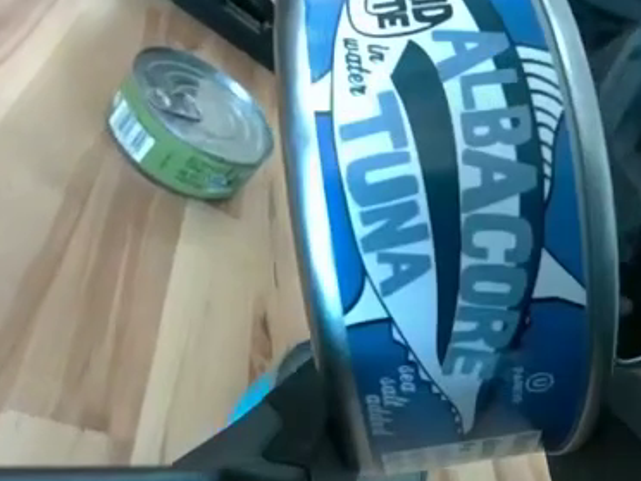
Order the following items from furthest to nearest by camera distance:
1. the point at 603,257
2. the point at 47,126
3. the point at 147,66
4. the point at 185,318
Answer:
the point at 147,66
the point at 47,126
the point at 185,318
the point at 603,257

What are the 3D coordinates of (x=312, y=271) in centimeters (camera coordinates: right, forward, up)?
(-0.1, 7.0, -0.4)

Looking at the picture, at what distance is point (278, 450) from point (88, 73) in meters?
0.314

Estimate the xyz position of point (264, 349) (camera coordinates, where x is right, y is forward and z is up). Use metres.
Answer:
(-0.026, 0.277, -0.053)

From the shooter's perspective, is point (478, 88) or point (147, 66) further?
point (147, 66)

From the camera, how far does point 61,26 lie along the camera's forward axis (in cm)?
33.8

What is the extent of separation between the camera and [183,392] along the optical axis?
0.234 metres

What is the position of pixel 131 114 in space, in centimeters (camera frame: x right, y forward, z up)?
(-9.2, 29.3, 6.2)

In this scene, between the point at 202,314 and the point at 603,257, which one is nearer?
the point at 603,257

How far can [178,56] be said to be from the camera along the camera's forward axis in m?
0.330

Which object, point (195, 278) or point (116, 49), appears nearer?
point (195, 278)

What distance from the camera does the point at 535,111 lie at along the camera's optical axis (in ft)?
0.215

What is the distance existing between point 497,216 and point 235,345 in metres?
0.217

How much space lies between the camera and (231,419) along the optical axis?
0.235 m

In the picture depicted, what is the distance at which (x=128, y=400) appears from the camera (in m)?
0.217

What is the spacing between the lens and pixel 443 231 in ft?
0.218

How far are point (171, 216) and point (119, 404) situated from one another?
110 mm

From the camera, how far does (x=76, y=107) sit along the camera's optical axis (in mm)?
303

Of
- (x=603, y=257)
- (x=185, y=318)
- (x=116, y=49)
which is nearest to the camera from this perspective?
(x=603, y=257)

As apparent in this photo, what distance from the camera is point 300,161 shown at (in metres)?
0.070

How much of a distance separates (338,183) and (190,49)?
0.385 m

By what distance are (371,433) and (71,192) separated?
22.9 centimetres
